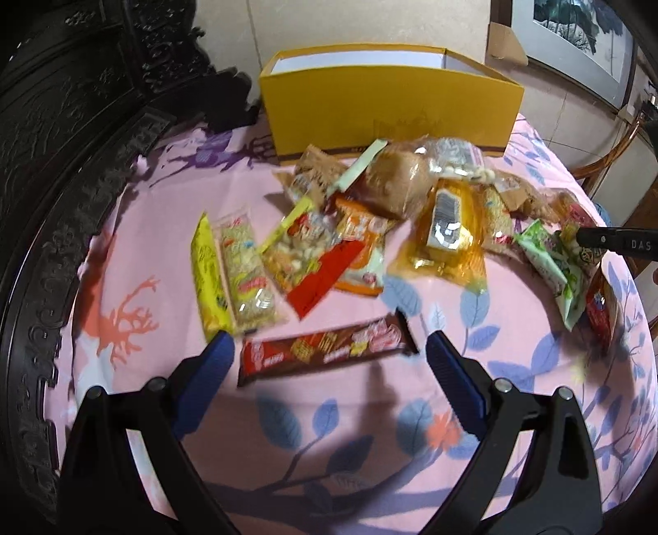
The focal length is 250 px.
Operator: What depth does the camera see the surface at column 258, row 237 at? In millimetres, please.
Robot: 234 mm
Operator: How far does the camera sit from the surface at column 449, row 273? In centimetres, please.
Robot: 18.7 cm
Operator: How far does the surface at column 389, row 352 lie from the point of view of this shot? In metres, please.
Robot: 0.155 m
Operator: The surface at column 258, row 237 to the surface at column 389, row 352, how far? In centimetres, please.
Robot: 15.6 cm
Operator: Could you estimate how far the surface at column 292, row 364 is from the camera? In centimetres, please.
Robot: 15.3 cm
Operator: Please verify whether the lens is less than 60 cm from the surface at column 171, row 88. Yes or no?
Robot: yes
